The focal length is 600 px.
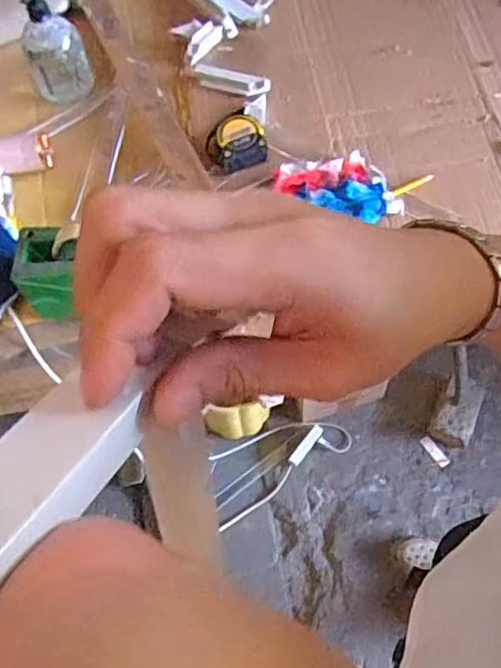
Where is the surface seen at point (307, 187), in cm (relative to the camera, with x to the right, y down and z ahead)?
(7.8, -19.2, 82.0)

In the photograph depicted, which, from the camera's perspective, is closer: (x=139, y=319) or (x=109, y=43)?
(x=139, y=319)

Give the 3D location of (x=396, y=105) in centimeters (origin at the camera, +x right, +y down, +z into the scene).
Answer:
(21.3, -32.8, 89.9)

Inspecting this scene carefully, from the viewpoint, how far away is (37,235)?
0.74 metres

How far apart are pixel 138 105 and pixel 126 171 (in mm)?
101

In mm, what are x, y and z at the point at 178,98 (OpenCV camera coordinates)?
(-106, -351, 955)

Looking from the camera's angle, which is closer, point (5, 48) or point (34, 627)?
point (34, 627)

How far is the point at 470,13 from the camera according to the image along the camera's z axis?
961 millimetres

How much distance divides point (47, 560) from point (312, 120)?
849 millimetres

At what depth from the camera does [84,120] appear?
3.106ft

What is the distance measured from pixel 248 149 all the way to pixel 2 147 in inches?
13.47

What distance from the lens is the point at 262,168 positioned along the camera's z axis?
33.88 inches

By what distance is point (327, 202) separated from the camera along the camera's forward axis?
2.642 ft

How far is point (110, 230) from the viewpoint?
6.71 inches

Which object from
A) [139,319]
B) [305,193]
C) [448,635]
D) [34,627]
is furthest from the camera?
[305,193]

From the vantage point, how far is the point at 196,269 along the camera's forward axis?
16.1 cm

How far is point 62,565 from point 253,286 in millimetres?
84

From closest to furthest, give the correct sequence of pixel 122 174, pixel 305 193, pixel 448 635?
pixel 448 635 → pixel 305 193 → pixel 122 174

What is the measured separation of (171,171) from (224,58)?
0.24 meters

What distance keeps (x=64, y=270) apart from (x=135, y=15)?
1.800ft

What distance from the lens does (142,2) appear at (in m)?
1.07

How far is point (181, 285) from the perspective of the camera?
0.16 meters
